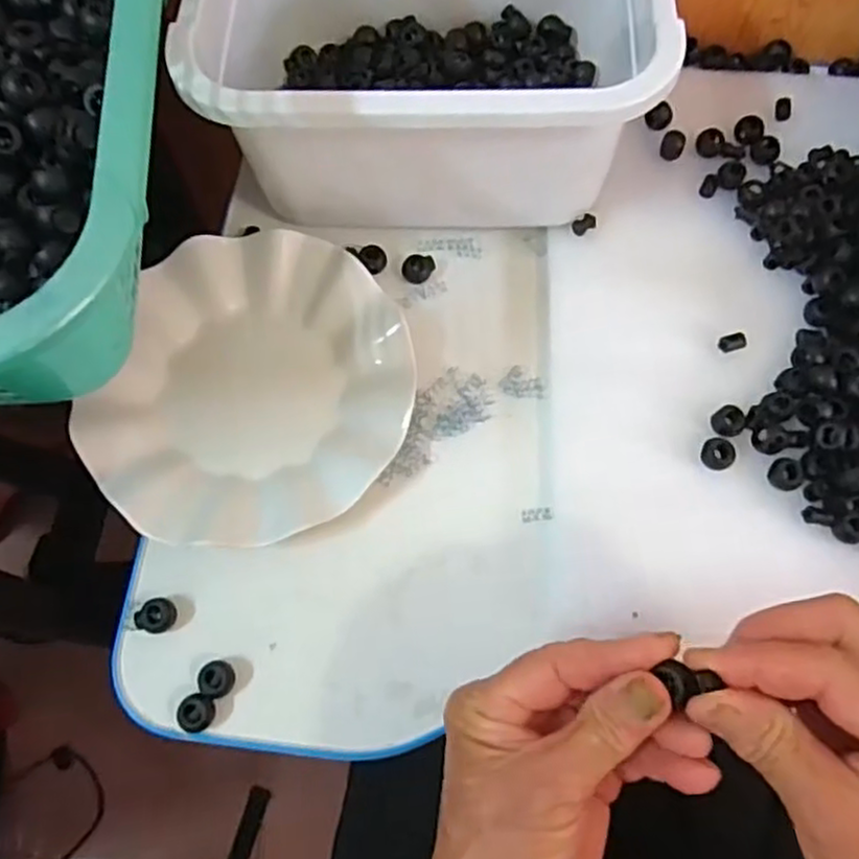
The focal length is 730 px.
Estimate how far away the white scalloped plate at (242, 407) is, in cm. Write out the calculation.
Edge pixels: (72, 403), (414, 403)
Real span ≈ 19.2 cm
Span in pixels = 414 − 72 = 342 px
Depth = focal length × real span / span in pixels = 730 × 19.2 / 342 = 41.0 cm
